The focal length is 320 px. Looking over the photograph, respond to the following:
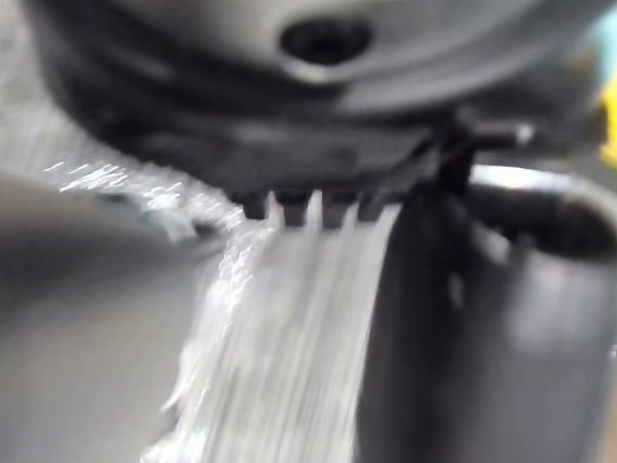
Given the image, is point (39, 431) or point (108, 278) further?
point (108, 278)

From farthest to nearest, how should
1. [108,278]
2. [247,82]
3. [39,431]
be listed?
[108,278]
[39,431]
[247,82]

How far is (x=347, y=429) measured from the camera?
2.398 ft

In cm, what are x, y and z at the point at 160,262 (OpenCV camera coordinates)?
(-5.9, 1.2, 12.7)

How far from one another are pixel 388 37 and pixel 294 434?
82.2 cm

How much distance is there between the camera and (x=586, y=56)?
0.116ft

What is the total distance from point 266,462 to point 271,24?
2.793ft

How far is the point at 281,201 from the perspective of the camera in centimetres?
10.1

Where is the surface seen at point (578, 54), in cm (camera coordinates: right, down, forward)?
(2.9, -1.9, 3.5)

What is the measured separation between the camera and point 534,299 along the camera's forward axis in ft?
0.137

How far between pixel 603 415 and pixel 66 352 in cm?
10.6

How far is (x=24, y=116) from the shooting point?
58.6 cm

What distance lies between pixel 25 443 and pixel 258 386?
68.7 cm

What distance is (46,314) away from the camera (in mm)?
70

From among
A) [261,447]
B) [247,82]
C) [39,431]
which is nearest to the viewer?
[247,82]

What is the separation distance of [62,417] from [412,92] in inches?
3.95

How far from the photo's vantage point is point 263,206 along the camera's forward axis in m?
0.085

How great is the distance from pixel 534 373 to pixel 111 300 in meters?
0.102

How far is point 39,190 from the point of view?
0.077 metres

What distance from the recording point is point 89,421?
0.087m

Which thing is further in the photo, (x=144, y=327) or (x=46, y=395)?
(x=144, y=327)

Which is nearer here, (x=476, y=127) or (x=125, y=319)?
(x=476, y=127)

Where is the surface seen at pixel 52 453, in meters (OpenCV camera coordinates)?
(-0.059, 0.051, 0.071)
